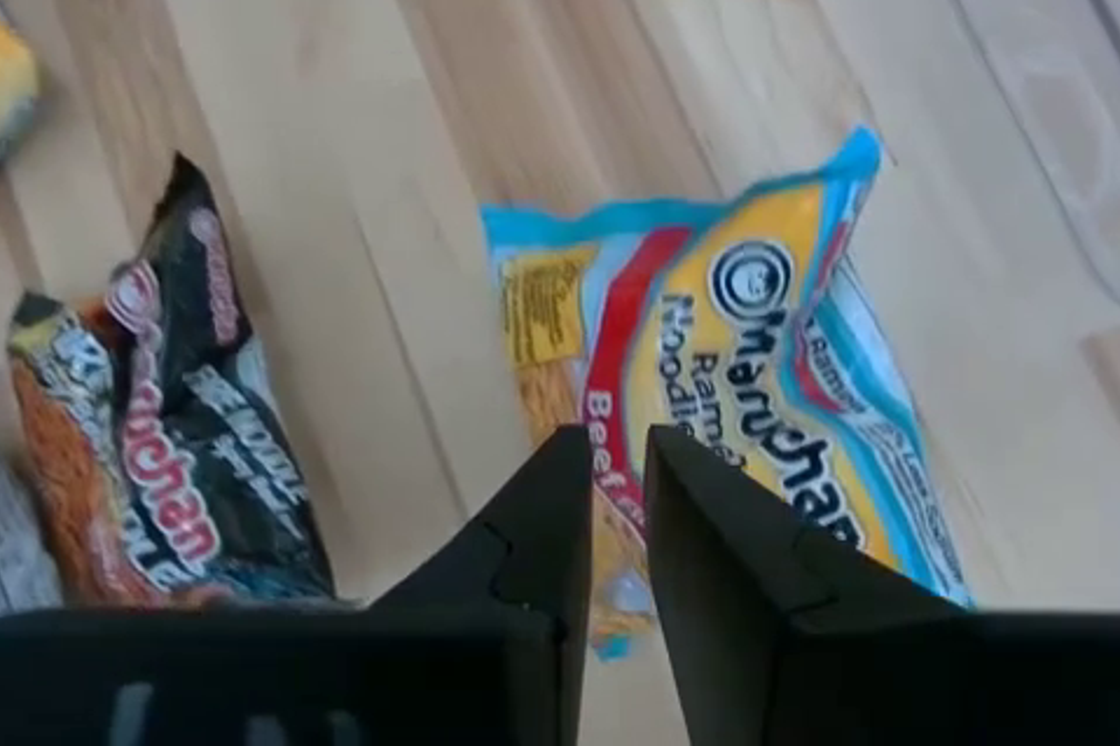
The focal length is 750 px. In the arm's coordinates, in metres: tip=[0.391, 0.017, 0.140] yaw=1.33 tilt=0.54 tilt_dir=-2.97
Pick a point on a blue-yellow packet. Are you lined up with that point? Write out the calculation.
Blue-yellow packet: at (749, 398)
Going straight down, the gripper lands at: (676, 443)
Gap right in the image ≈ 0.022 m
Gap up in the image ≈ 0.013 m
Image right, in the arm's axes = (cos(yaw), sin(yaw)) = (cos(1.33), sin(1.33)) = (0.238, 0.971)
Image up, in the arm's axes = (-sin(yaw), cos(yaw)) = (-0.971, 0.238)
Move = gap right · image right + gap up · image up = 0.022 · (0.238, 0.971) + 0.013 · (-0.971, 0.238) = (-0.007, 0.024) m
Target = tip + move = (0.391, 0.017) + (-0.007, 0.024) = (0.384, 0.041) m
Distance to move = √((-0.007)² + 0.024²) = 0.025 m
Lined up (within 0.02 m)? 0.025 ≥ 0.02, so no
